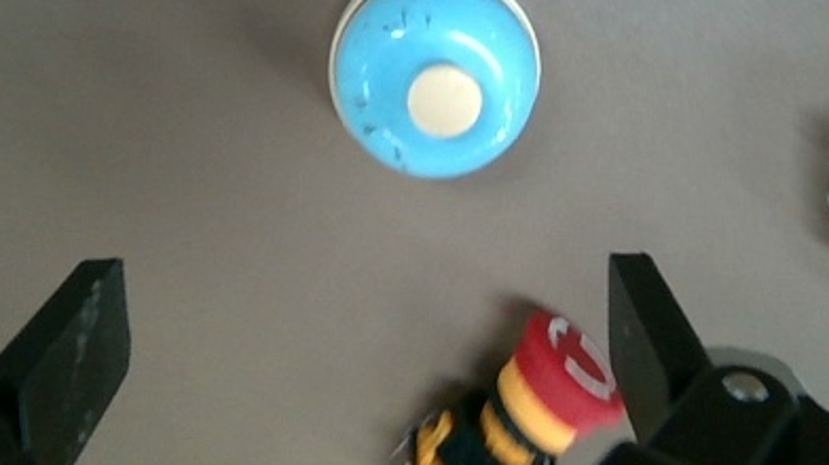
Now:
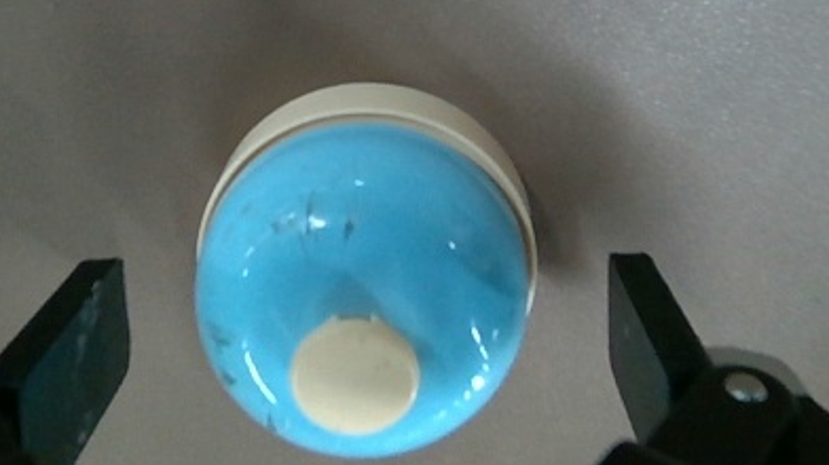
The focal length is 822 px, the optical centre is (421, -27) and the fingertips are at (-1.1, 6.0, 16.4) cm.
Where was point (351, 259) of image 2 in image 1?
[432, 35]
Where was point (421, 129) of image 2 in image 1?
out of view
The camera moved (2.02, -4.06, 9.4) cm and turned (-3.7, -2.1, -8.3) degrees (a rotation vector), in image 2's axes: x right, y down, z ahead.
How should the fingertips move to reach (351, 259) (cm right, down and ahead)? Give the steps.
Match in image 1: (432, 35)
Lens distortion: small
Without the rotation = (432, 35) rotated by (3.7, 2.1, 8.3) degrees = (457, -15)
Disparity in y = -15 - 259 = -274 px
Pixels from centre = -15 - (-27) = 12 px
Depth = (focal length * move down - pixels from centre * move ahead) / disparity = (822 * (-4.06) - 12 * 9.4) / (-274) = (-3337.32 - 112.8) / (-274) = -3450.12 / (-274) = 12.6 cm
Right of the camera = (x - centre x) * depth / focal length = (351 - 421) * 12.6 / 822 = -1.1 cm
Down from the camera = (y - centre y) * depth / focal length = (259 - (-27)) * 12.6 / 822 = 4.4 cm
Offset = (right, down, depth) - fingertips = (-1.1, 4.4, 12.6) - (-1.1, 6.0, 16.4) = (0.0, -1.6, -3.8) cm
Is that point where the fingertips would close? no
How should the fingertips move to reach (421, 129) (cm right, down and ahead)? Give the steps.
Match in image 1: out of view, so can't triangulate
Depth ~ 14.5 cm
Right of the camera = (x - centre x) * depth / focal length = (421 - 421) * 14.5 / 822 = 0.0 cm
Down from the camera = (y - centre y) * depth / focal length = (129 - (-27)) * 14.5 / 822 = 2.8 cm
Offset = (right, down, depth) - fingertips = (0.0, 2.8, 14.5) - (-1.1, 6.0, 16.4) = (1.1, -3.2, -1.9) cm
Is that point where the fingertips would close? no
